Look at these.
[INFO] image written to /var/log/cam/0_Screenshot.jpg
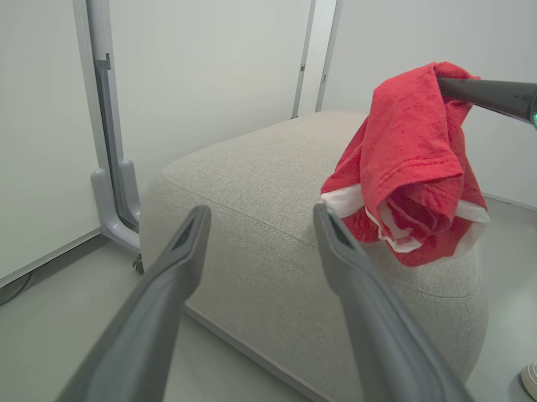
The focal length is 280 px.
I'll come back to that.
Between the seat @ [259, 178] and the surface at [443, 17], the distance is 114 cm.
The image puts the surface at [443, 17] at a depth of 101 cm.
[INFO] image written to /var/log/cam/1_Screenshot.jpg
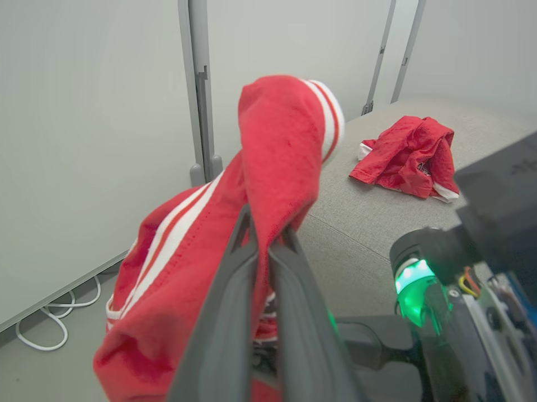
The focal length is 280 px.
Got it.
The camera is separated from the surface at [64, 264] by 62 cm.
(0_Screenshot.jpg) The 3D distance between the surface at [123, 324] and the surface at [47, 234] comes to 72 cm.
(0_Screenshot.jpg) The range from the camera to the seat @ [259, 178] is 44 cm.
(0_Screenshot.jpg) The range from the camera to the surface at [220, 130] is 103 cm.
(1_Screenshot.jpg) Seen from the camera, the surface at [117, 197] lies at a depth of 65 cm.
